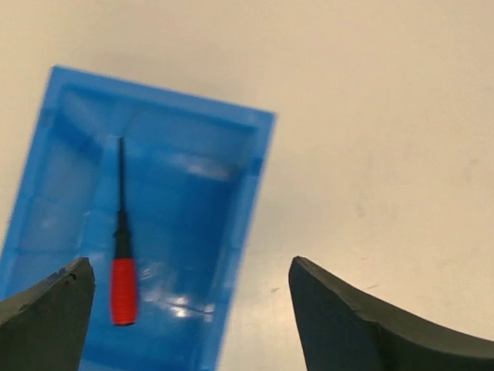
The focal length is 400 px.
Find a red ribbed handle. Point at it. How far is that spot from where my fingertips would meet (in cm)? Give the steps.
Where the fingertips would meet: pixel (192, 267), depth ≈ 14.9 cm
Red ribbed handle: pixel (122, 273), depth ≈ 34.9 cm
Forward = object depth - fingertip depth = 34.9 - 14.9 = 20.0 cm
Right of the fingertips ≈ -6.3 cm
Down from the fingertips ≈ 2.9 cm
Distance = sqrt(forward^2 + right^2 + down^2) = sqrt(20.0^2 + (-6.3)^2 + 2.9^2) = 21.2 cm
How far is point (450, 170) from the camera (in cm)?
35.6
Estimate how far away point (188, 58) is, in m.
0.377
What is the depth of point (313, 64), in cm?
37.0
